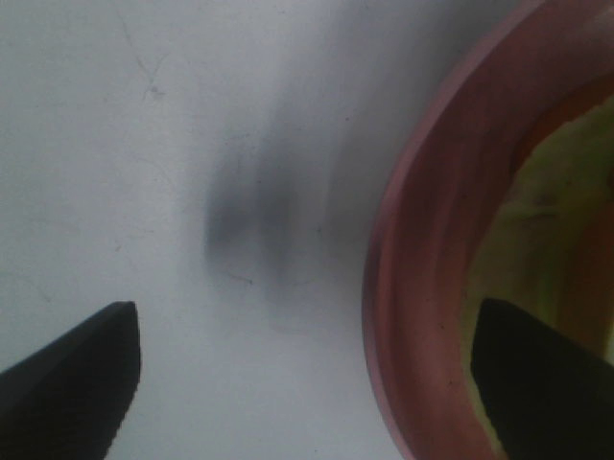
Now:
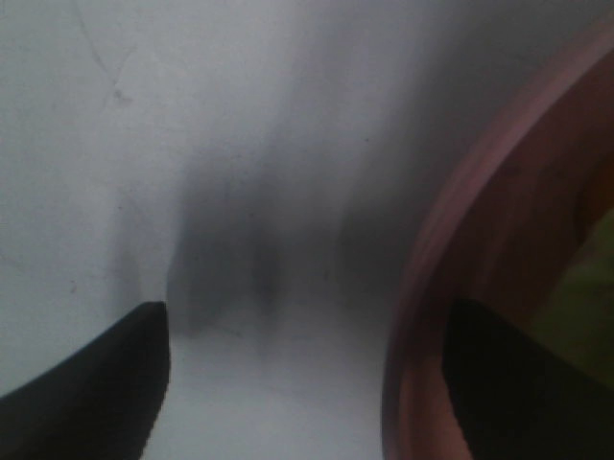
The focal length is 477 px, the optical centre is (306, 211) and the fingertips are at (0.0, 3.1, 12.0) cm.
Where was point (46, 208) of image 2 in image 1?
[98, 181]
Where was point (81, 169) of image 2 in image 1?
[125, 149]
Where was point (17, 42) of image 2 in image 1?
[77, 52]
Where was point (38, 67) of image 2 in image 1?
[94, 70]
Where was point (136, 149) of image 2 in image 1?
[168, 132]
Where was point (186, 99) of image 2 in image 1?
[207, 91]
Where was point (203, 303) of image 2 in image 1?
[221, 256]
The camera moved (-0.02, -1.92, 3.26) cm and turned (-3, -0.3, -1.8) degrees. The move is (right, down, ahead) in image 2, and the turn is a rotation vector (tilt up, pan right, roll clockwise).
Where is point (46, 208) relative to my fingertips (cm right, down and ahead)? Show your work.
In image 1: (98, 181)
Lens distortion: small
With the camera's turn undone = (98, 181) rotated by (3, 0.3, 1.8) degrees = (101, 149)
Shift in y = 149 - 208 = -59 px
Pixels from centre = 149 - 211 = -62 px
Depth = (focal length * move down - pixels from centre * move ahead) / shift = (477 * (-1.92) - (-62) * 3.26) / (-59) = (-915.84 - (-202.12)) / (-59) = -713.72 / (-59) = 12.1 cm
Right of the camera = (x - centre x) * depth / focal length = (46 - 306) * 12.1 / 477 = -6.6 cm
Down from the camera = (y - centre y) * depth / focal length = (208 - 211) * 12.1 / 477 = -0.1 cm
Offset = (right, down, depth) - fingertips = (-6.6, -0.1, 12.1) - (0.0, 3.1, 12.0) = (-6.6, -3.2, 0.1) cm
Is that point where the fingertips would close? no
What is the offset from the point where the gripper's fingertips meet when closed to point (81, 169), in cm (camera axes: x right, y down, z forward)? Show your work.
In image 1: (125, 149)
Lens distortion: small
With the camera's turn undone = (125, 149) rotated by (3, 0.3, 1.8) degrees = (129, 118)
Shift in y = 118 - 169 = -51 px
Pixels from centre = 118 - 211 = -93 px
Depth = (focal length * move down - pixels from centre * move ahead) / shift = (477 * (-1.92) - (-93) * 3.26) / (-51) = (-915.84 - (-303.18)) / (-51) = -612.66 / (-51) = 12.0 cm
Right of the camera = (x - centre x) * depth / focal length = (81 - 306) * 12.0 / 477 = -5.7 cm
Down from the camera = (y - centre y) * depth / focal length = (169 - 211) * 12.0 / 477 = -1.1 cm
Offset = (right, down, depth) - fingertips = (-5.7, -1.1, 12.0) - (0.0, 3.1, 12.0) = (-5.7, -4.2, 0.0) cm
Is that point where the fingertips would close? no
